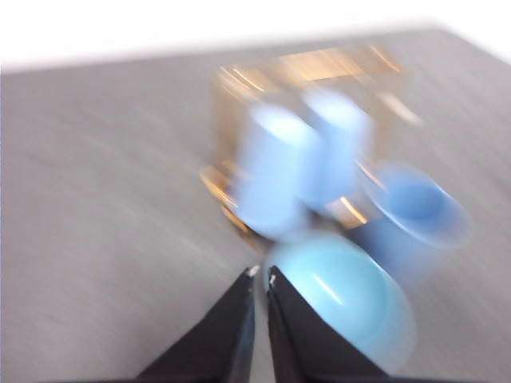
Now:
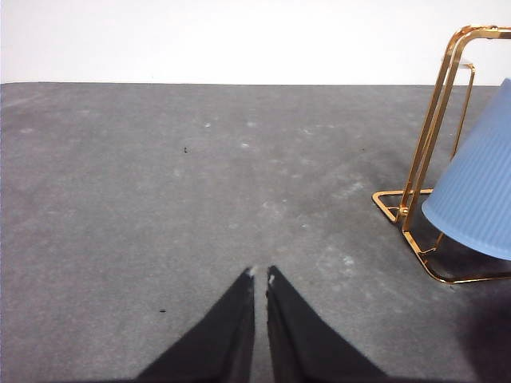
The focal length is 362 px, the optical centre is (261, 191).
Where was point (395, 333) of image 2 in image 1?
[216, 292]
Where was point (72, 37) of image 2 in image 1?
out of view
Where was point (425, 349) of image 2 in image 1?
hidden
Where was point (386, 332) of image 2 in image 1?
[211, 292]
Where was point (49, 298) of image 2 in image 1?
out of view
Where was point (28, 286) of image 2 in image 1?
out of view
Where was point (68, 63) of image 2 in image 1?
out of view
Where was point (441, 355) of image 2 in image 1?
hidden
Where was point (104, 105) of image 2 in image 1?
out of view
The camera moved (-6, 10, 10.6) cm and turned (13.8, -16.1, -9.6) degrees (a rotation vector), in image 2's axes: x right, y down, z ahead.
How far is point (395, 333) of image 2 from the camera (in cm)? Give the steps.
In image 1: (216, 292)
Lens distortion: small
Without the rotation = (216, 292) rotated by (-13.8, 16.1, 9.6) degrees = (293, 393)
Parallax in x = 293 - 395 = -102 px
Pixels from centre = 293 - 261 = 32 px
Depth = (focal length × move right - pixels from centre × move ahead) / parallax = (362 × (-6) - 32 × 10.6) / (-102) = (-2172 - 339.2) / (-102) = -2511.2 / (-102) = 24.6 cm
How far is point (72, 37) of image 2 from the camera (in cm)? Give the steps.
In image 1: out of view, so can't triangulate
Estimated depth ≈ 64.2 cm
